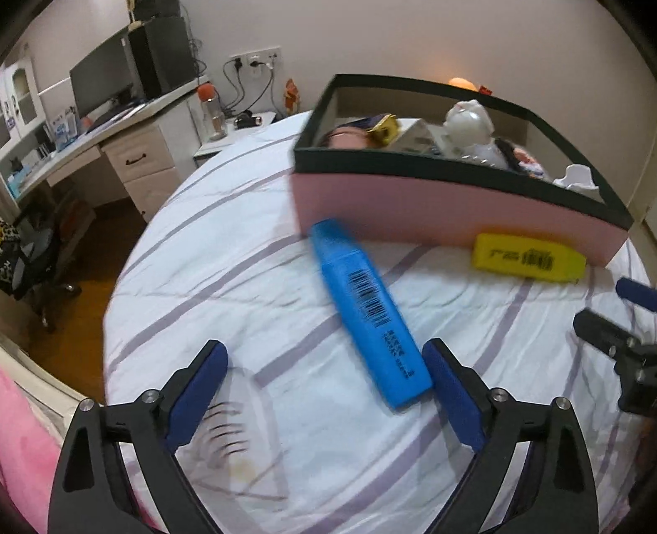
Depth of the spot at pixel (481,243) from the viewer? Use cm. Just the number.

13.1

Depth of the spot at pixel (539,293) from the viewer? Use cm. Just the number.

11.9

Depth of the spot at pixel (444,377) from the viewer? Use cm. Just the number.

8.5

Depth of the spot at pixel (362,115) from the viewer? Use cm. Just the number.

27.6

